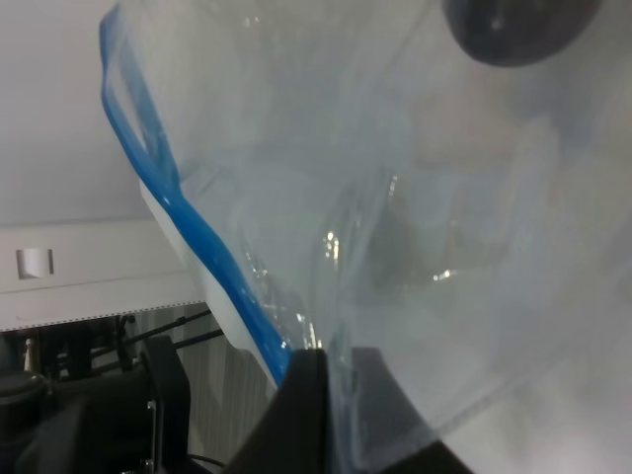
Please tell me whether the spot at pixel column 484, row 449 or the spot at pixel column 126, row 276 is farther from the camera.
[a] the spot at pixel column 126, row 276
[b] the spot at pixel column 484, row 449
[a] the spot at pixel column 126, row 276
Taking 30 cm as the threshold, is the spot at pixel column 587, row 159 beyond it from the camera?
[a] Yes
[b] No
[b] No
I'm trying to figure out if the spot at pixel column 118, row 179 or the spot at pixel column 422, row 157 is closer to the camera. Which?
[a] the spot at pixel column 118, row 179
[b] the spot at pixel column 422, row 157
[b] the spot at pixel column 422, row 157
